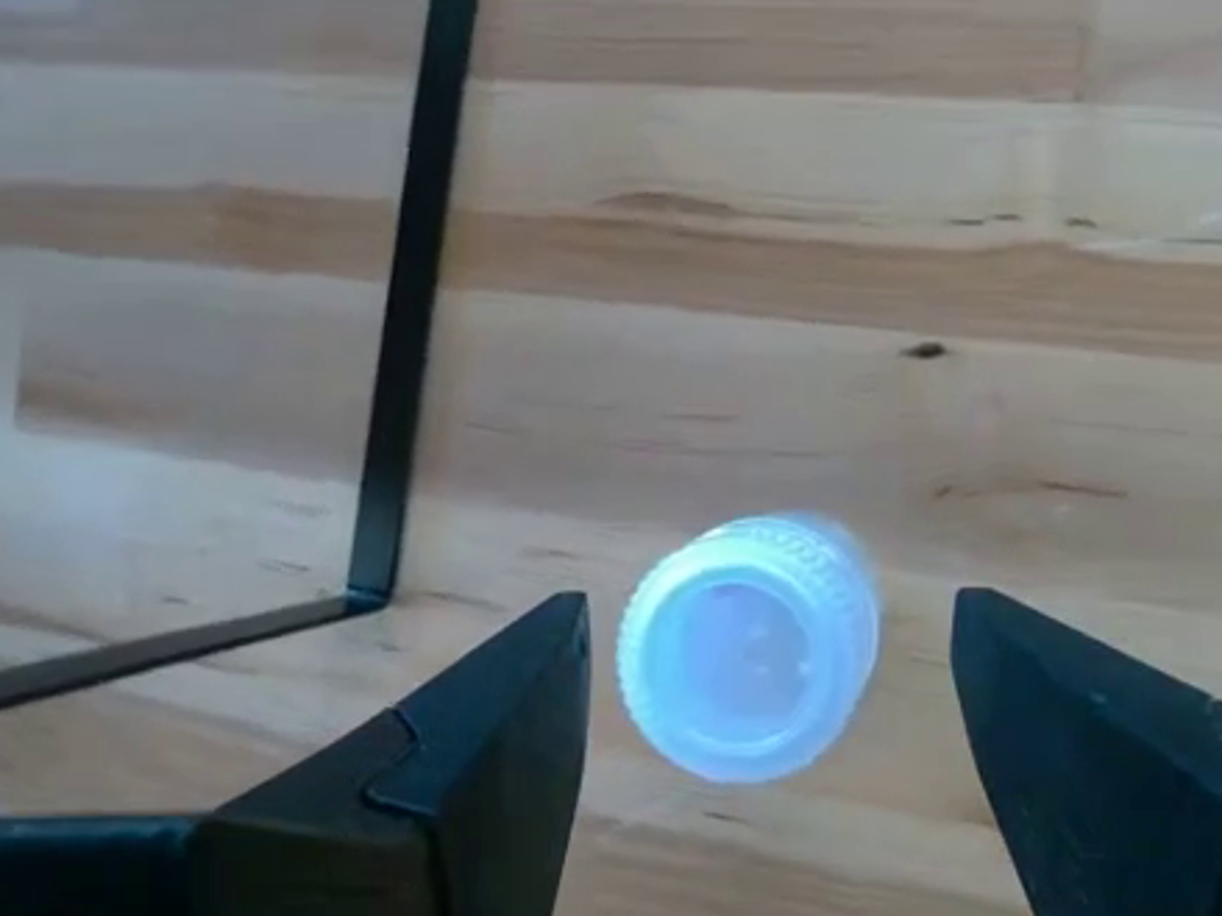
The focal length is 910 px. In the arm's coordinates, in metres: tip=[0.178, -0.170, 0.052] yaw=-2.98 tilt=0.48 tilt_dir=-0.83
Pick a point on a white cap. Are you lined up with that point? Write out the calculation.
White cap: pixel (752, 611)
Where the gripper would land: (792, 623)
Offset right in the image ≈ -0.005 m
Offset up in the image ≈ 0.002 m
Image right, in the arm's axes = (cos(yaw), sin(yaw)) = (cos(-2.98), sin(-2.98)) = (-0.987, -0.161)
Image up, in the arm's axes = (-sin(yaw), cos(yaw)) = (0.161, -0.987)
Move = offset right × image right + offset up × image up = -0.005 × (-0.987, -0.161) + 0.002 × (0.161, -0.987) = (0.005, -0.001) m
New position = tip + move = (0.178, -0.170) + (0.005, -0.001) = (0.183, -0.171) m
Length of the move = √(0.005² + (-0.001)²) = 0.005 m
Lined up (within 0.02 m)? 0.005 < 0.02, so yes
